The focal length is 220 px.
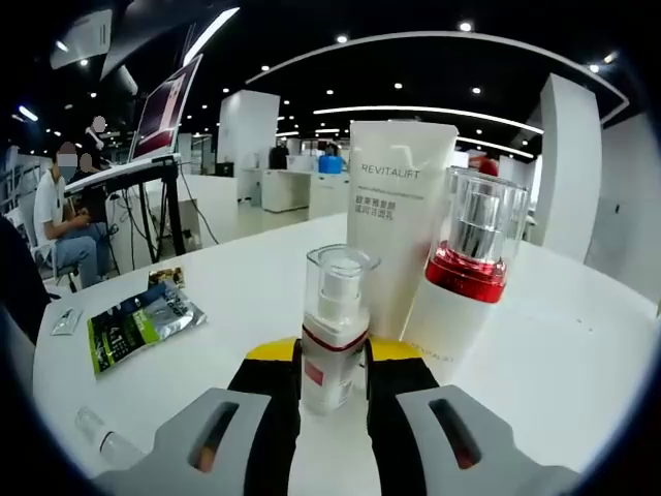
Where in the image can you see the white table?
[537,350]

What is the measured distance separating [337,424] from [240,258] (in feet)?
0.986

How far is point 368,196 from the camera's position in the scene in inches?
4.30

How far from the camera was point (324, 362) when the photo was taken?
9.8cm

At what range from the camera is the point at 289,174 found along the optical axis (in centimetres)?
340.4

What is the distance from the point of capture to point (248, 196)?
4.015 m

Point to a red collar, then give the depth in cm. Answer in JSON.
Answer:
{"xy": [463, 274], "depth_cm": 7.4}

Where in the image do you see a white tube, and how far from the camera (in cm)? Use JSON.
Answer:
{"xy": [397, 223], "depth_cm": 10.1}

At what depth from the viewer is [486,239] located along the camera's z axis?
7.2 centimetres

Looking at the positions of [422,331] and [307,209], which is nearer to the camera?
[422,331]

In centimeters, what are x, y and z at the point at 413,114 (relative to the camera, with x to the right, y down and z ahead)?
(198.5, -316.8, 439.2)

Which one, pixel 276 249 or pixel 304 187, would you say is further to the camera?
pixel 304 187

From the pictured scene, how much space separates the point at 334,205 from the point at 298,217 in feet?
2.729

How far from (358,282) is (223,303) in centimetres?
20.4

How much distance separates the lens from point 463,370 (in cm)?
15.4

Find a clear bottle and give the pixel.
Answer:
(102,445)

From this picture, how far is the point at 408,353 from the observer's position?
8.2cm

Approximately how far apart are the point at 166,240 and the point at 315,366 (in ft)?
8.442

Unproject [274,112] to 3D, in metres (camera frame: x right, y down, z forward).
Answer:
(-1.233, -2.807, 3.932)

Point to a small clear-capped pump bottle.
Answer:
(334, 329)

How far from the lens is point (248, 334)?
0.192 metres

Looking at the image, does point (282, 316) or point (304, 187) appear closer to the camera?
point (282, 316)

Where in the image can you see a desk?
[124, 172]
